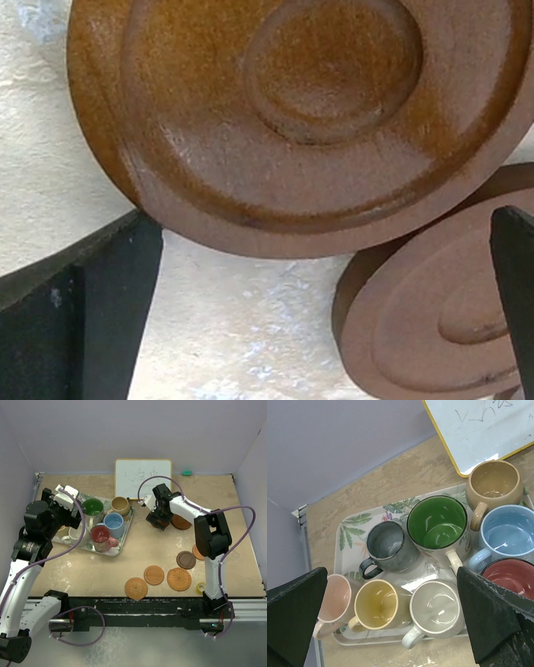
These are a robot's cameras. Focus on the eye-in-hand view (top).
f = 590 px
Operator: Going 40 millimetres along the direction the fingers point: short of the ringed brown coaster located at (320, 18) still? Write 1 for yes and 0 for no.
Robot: 0
